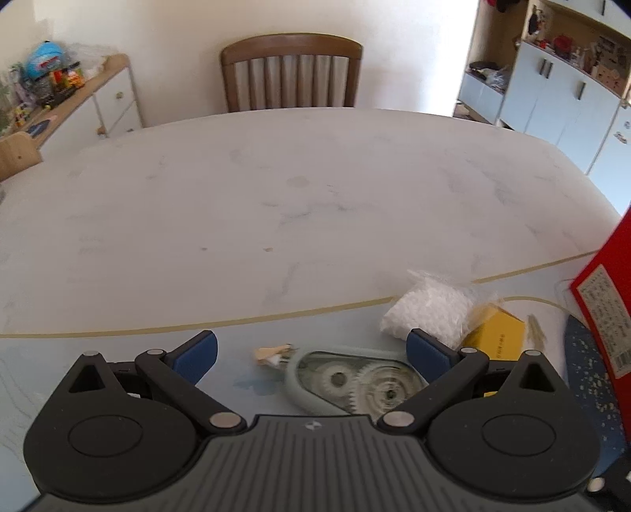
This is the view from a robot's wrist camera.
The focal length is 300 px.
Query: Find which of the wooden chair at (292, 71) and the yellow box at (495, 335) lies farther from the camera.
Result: The wooden chair.
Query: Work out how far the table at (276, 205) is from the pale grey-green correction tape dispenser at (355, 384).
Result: 6.3 inches.
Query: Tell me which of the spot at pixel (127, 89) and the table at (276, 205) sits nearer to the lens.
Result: The table at (276, 205).
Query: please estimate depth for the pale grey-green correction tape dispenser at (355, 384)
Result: 5.6 inches.
